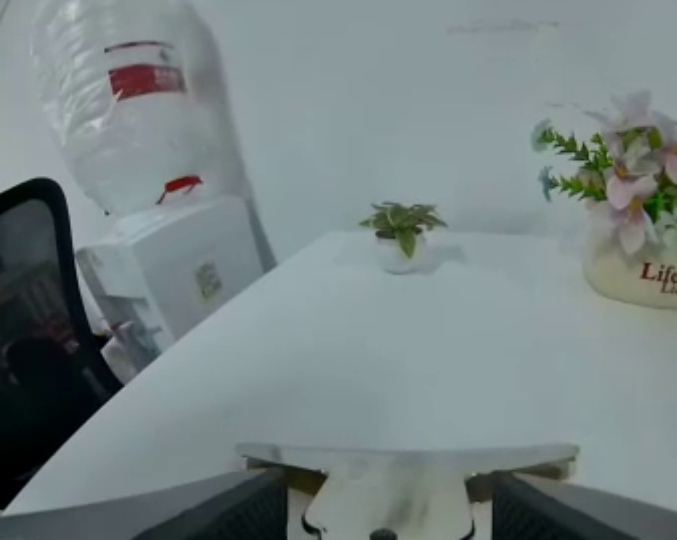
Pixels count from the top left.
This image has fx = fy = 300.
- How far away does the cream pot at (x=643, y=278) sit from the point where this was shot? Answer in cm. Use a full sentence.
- The depth of the cream pot at (x=643, y=278) is 19.5 cm.
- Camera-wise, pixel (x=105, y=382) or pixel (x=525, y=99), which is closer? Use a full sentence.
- Between pixel (x=105, y=382) and pixel (x=525, y=99), the one more in the foreground is pixel (x=525, y=99).
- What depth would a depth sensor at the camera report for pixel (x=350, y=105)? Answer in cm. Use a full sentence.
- The photo places pixel (x=350, y=105) at a depth of 51.1 cm.
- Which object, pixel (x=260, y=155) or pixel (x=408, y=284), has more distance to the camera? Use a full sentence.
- Out of pixel (x=260, y=155) and pixel (x=408, y=284), the one further from the camera is pixel (x=260, y=155).
